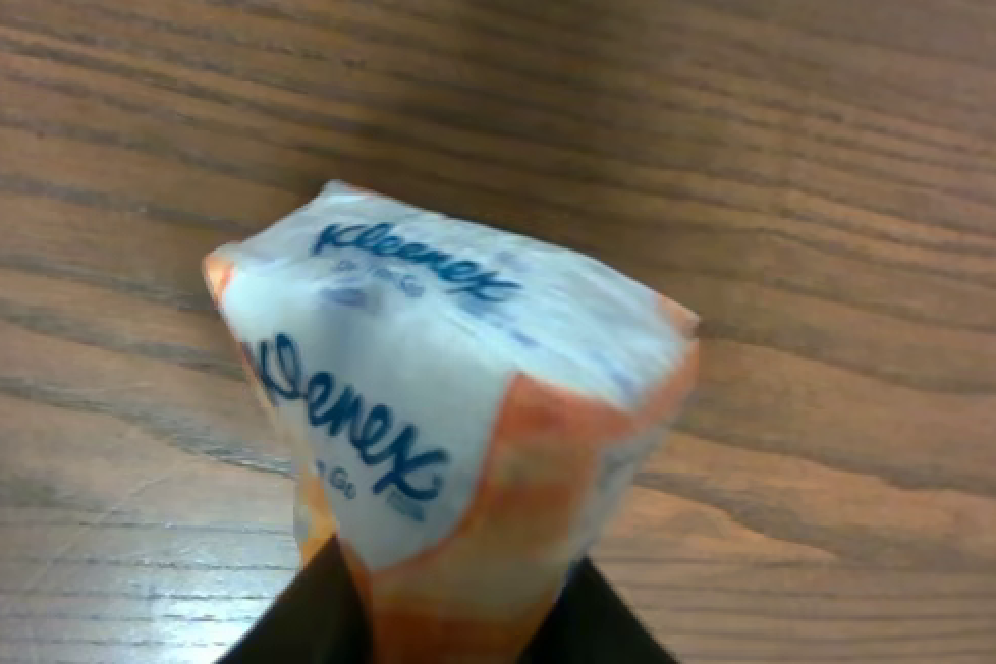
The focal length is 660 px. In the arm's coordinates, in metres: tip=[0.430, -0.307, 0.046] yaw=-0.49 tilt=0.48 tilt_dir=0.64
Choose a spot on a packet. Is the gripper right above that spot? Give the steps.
Packet: at (471, 367)
Where the gripper would land: (436, 553)
Gap right in the picture ≈ 0.002 m
Gap up in the picture ≈ 0.028 m
Picture right, in the arm's axes = (cos(yaw), sin(yaw)) = (cos(-0.49), sin(-0.49)) = (0.882, -0.471)
Picture up, in the arm's axes = (-sin(yaw), cos(yaw)) = (0.471, 0.882)
Move = gap right × picture right + gap up × picture up = 0.002 × (0.882, -0.471) + 0.028 × (0.471, 0.882) = (0.015, 0.024) m
Target = tip + move = (0.430, -0.307) + (0.015, 0.024) = (0.445, -0.283) m
Length of the move = √(0.015² + 0.024²) = 0.028 m
Lined up (within 0.02 m)? 0.028 ≥ 0.02, so no
